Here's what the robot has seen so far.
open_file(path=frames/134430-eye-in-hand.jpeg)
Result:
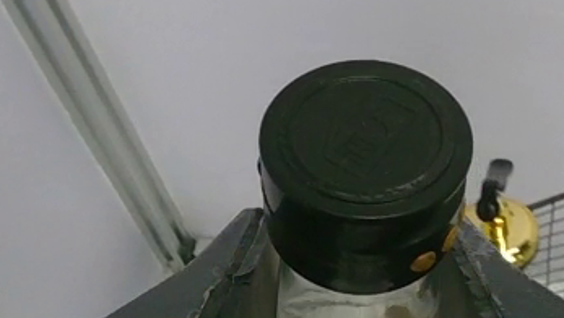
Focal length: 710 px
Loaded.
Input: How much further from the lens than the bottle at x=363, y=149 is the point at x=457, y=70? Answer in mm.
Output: Approximately 395 mm.
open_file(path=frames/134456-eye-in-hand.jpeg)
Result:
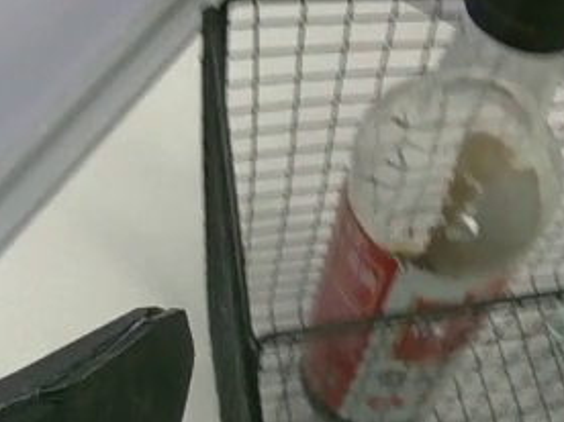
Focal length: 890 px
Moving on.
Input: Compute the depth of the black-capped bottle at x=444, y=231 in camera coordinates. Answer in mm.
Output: I'd estimate 245 mm.
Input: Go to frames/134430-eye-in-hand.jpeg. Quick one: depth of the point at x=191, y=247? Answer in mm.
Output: It's 750 mm away.
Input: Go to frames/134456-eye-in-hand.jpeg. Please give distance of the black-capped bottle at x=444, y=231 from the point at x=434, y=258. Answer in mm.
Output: Close to 10 mm.
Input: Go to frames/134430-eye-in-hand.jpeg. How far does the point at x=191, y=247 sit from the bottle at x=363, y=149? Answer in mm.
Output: About 670 mm, straight-line.
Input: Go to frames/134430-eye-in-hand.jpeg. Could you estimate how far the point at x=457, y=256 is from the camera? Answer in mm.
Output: 111 mm from the camera.
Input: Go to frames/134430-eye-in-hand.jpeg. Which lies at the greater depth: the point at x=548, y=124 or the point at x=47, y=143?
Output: The point at x=47, y=143 is deeper.
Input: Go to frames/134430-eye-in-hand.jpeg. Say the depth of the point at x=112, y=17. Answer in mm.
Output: It's roughly 547 mm from the lens.
